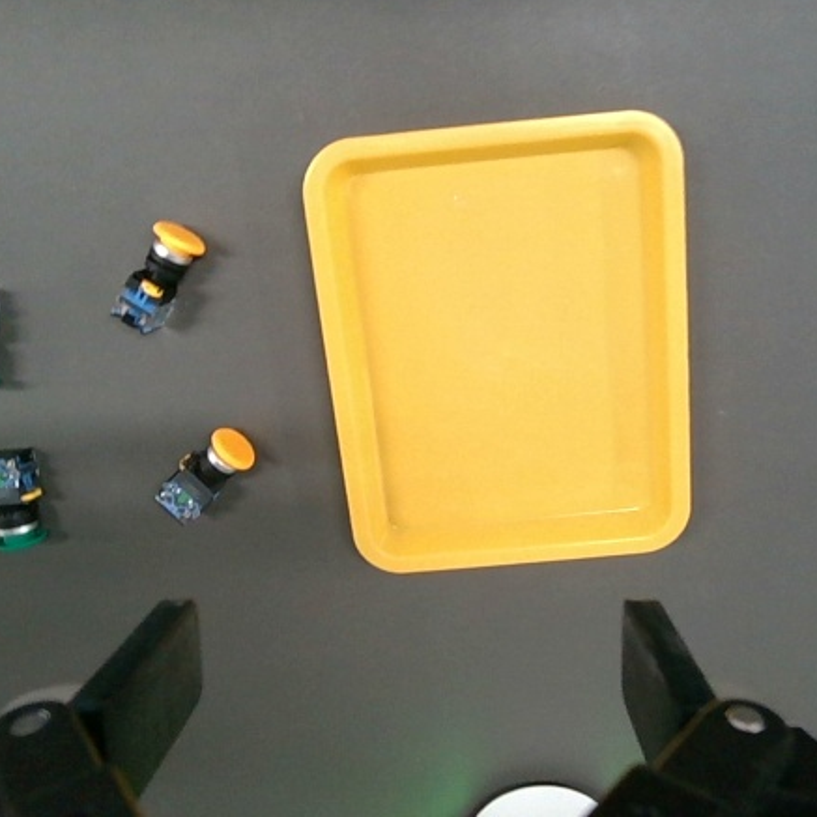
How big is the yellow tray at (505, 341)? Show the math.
Actual span ≈ 33.2 cm
Opposite edges: (488, 125), (528, 562)
Span in the image = √((528 − 488)² + (562 − 125)²) = 439 px
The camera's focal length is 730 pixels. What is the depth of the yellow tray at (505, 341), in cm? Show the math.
Depth = focal length × actual span ÷ span in the image = 730 × 33.2 ÷ 439 = 55.2 cm
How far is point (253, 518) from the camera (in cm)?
60.5
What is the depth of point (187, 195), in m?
0.54
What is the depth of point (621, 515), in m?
0.59
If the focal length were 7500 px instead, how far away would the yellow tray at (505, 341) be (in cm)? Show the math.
Depth = focal length × actual span ÷ span in the image = 7500 × 33.2 ÷ 439 = 567.2 cm
